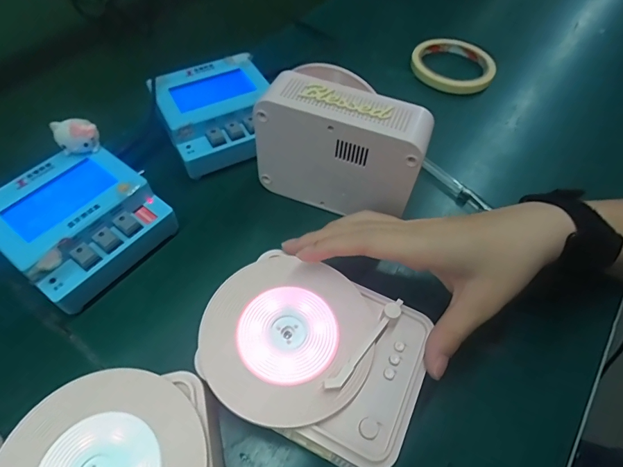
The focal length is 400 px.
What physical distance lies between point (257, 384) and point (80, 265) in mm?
154

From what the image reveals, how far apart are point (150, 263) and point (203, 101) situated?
0.503 feet

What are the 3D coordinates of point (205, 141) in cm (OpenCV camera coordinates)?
(-9.2, -8.1, 34.5)

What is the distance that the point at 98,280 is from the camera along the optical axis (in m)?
0.280

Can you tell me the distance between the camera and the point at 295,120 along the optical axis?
0.281 metres

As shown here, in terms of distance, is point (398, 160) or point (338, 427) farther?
point (398, 160)

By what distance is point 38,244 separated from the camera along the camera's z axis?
0.869 ft

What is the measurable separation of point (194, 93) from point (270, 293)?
0.218 m

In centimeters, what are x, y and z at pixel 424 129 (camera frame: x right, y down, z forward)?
(7.7, -7.1, 27.0)

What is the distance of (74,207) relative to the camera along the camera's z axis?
0.936 ft

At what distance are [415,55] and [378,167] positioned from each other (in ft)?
0.821

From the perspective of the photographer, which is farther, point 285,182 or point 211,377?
point 285,182

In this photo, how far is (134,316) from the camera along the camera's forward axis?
0.964 ft

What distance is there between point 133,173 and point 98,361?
137 millimetres

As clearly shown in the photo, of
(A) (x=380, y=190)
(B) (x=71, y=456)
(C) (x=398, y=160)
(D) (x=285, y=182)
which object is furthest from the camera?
(D) (x=285, y=182)

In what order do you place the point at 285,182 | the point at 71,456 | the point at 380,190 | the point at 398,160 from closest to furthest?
the point at 71,456, the point at 398,160, the point at 380,190, the point at 285,182

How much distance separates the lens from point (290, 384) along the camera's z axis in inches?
8.59

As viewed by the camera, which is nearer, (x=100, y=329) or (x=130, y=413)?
(x=130, y=413)

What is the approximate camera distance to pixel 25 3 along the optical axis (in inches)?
17.26

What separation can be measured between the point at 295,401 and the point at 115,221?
0.184 metres

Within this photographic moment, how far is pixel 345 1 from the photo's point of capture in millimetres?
1218

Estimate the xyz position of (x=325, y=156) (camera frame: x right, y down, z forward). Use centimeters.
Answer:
(1.0, -5.8, 29.8)

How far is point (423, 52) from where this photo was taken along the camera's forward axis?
0.486 meters
